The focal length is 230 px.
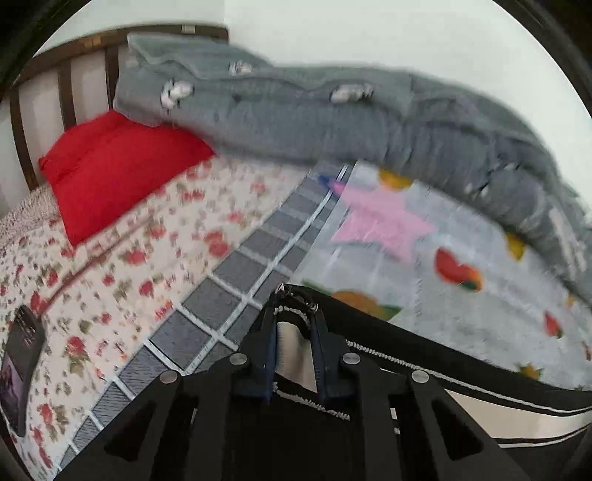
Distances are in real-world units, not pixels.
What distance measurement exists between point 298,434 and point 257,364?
5.4 centimetres

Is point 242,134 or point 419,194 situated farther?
point 242,134

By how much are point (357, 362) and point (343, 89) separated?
14.23 inches

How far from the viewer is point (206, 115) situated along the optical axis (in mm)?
295

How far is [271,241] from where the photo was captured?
21.9 cm

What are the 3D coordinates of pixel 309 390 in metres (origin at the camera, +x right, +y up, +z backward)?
(0.009, -0.069, -0.102)

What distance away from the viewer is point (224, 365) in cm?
7.3

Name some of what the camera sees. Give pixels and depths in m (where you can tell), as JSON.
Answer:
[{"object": "wooden headboard", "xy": [66, 73]}, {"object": "fruit-print cloth", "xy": [443, 277], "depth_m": 0.210}, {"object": "dark phone", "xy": [21, 362]}, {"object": "floral sheet", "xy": [129, 259], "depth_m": 0.185}, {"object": "red pillow", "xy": [118, 166], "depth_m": 0.241}]

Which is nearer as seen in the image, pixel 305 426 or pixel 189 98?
pixel 305 426

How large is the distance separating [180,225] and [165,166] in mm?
136

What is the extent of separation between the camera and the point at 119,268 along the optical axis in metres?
0.175

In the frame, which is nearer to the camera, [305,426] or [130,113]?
[305,426]

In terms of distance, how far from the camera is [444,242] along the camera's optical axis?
0.800ft

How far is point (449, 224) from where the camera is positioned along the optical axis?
25.9cm

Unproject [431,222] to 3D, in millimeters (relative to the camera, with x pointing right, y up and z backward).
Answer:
(184, 45, -259)

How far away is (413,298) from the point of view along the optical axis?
18.3cm

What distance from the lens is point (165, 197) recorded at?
26.1 cm

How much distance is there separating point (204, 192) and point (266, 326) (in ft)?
0.775
